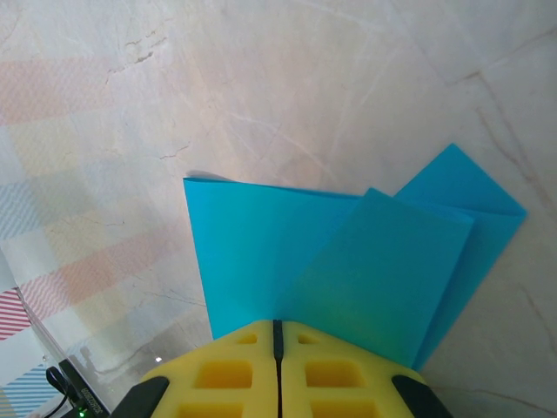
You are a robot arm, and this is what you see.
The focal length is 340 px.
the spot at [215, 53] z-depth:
2.9 inches
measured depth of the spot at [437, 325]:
2.4 inches
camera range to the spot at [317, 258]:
2.9 inches
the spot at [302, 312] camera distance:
3.2 inches
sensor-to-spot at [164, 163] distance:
4.1 inches
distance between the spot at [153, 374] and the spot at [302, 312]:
1.4 inches
